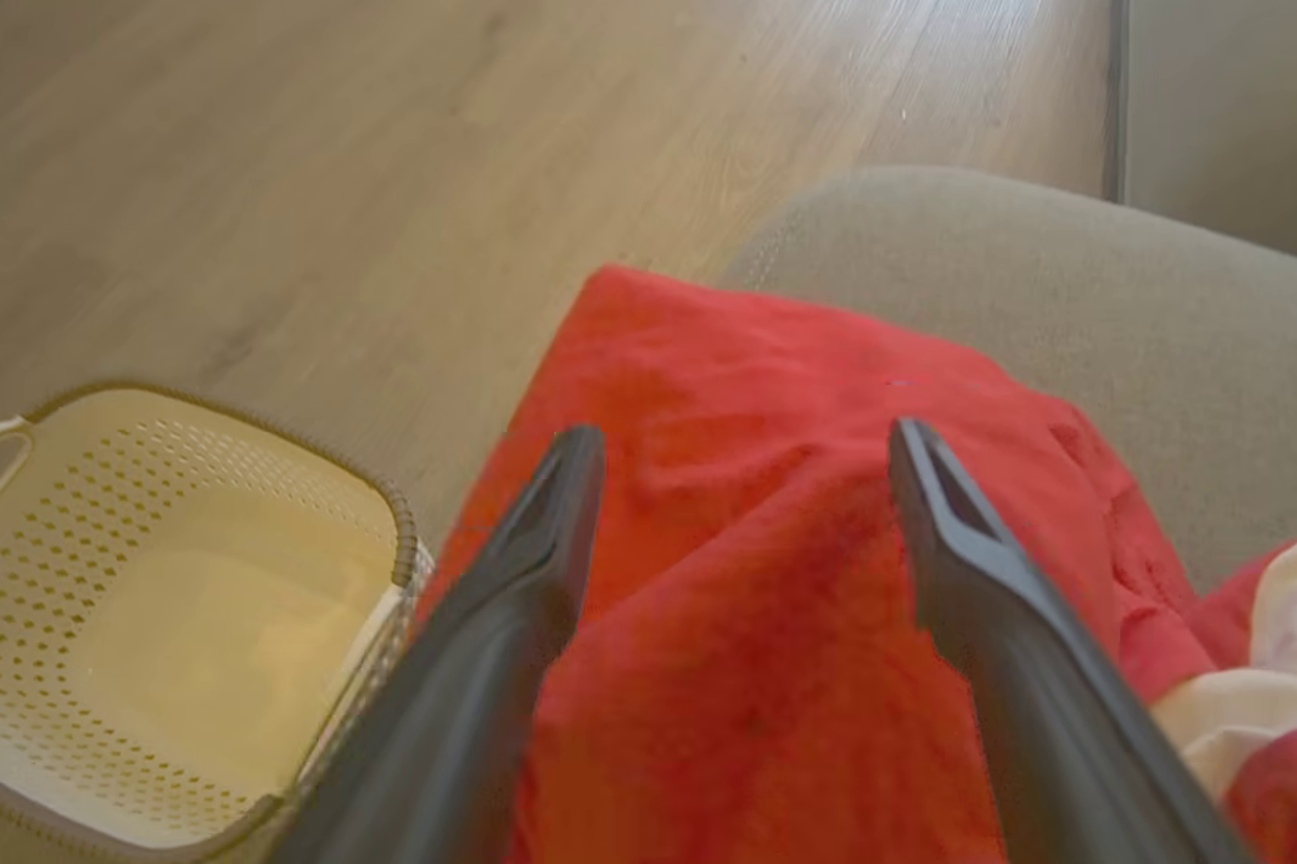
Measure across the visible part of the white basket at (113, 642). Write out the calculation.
Physical size ≈ 24.7 cm
Opposite edges: (24, 817), (229, 415)
Apparent size = sqrt((229 - 24)^2 + (817 - 415)^2) = 451 px
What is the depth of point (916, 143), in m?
0.886
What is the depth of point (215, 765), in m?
0.468
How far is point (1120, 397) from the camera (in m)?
0.256
